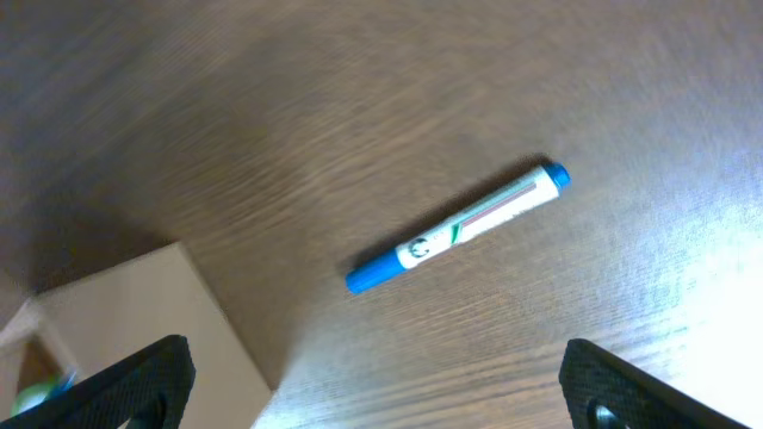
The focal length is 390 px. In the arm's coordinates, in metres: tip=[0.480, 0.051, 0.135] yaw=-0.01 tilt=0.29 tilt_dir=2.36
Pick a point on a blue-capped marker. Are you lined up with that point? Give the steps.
Blue-capped marker: pixel (537, 188)
Spot straight below the gripper: (430, 219)
Gap right in the image ≈ 0.056 m
Gap up in the image ≈ 0.024 m
Image right, in the arm's axes = (cos(yaw), sin(yaw)) = (cos(-0.01), sin(-0.01)) = (1.000, -0.010)
Image up, in the arm's axes = (-sin(yaw), cos(yaw)) = (0.010, 1.000)
Move = gap right × image right + gap up × image up = 0.056 × (1.000, -0.010) + 0.024 × (0.010, 1.000) = (0.056, 0.023) m
Goal = tip + move = (0.480, 0.051) + (0.056, 0.023) = (0.536, 0.074) m
Length of the move = √(0.056² + 0.023²) = 0.061 m
Lined up (within 0.02 m)? 0.061 ≥ 0.02, so no
